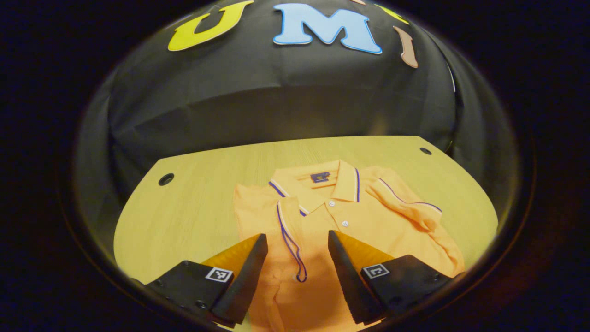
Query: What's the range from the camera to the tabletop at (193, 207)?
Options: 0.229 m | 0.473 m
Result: 0.229 m
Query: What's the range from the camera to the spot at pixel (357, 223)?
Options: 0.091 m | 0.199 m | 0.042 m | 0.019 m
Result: 0.199 m
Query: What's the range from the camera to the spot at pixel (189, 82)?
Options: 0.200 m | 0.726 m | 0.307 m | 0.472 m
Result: 0.307 m
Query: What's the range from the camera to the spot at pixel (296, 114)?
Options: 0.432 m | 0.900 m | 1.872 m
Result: 0.432 m
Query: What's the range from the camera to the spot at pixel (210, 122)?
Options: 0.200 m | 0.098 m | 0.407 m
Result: 0.407 m
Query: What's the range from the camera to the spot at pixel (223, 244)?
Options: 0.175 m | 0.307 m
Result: 0.175 m
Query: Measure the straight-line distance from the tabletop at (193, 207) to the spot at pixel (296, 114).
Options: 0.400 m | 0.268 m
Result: 0.400 m
